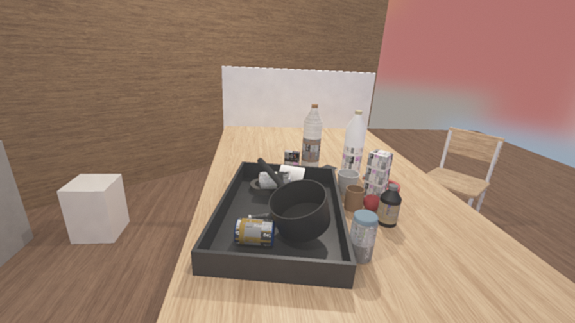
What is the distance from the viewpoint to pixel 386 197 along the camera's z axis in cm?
94.2

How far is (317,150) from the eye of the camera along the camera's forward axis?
1.365 meters

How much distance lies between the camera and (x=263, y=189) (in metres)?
1.122

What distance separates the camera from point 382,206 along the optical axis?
95.4 centimetres

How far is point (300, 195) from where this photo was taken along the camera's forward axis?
3.033 feet

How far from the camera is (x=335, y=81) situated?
2.038 m

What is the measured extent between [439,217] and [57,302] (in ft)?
6.804

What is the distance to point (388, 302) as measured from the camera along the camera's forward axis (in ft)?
2.219

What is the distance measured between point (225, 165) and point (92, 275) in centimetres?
129.3

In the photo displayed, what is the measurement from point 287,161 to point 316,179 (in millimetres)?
200

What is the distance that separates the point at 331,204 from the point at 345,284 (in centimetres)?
41.1

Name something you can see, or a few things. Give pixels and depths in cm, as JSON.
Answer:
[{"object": "mug", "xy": [353, 198], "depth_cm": 102.6}, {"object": "bottle", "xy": [389, 207], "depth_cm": 94.0}, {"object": "jar", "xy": [363, 234], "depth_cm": 75.4}, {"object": "pot", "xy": [297, 206], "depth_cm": 93.4}]

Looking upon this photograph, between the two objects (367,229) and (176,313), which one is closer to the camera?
(176,313)

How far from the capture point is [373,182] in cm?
108.1

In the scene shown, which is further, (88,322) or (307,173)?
(88,322)

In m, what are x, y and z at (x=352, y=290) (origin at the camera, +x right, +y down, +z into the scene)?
(0.160, 0.317, 0.705)

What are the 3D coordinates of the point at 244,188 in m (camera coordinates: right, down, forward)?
(-0.176, 0.111, 1.171)
